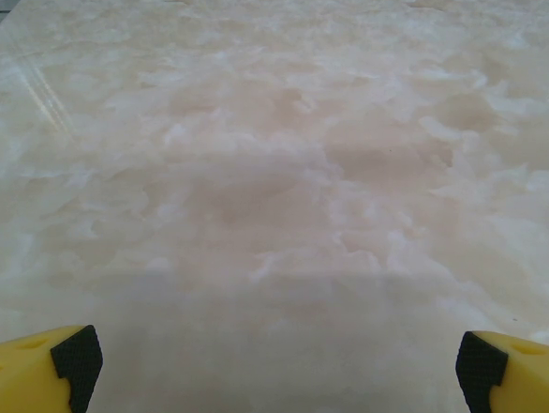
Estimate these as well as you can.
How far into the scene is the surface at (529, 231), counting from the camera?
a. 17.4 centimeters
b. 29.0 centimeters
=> a. 17.4 centimeters
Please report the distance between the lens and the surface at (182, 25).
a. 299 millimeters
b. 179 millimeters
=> a. 299 millimeters
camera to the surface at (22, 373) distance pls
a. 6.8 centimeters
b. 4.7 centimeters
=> a. 6.8 centimeters
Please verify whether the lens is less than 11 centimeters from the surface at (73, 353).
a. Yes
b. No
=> a. Yes
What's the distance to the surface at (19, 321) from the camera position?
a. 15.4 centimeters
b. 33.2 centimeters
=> a. 15.4 centimeters
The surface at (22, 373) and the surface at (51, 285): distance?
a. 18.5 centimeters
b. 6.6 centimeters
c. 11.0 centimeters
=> c. 11.0 centimeters
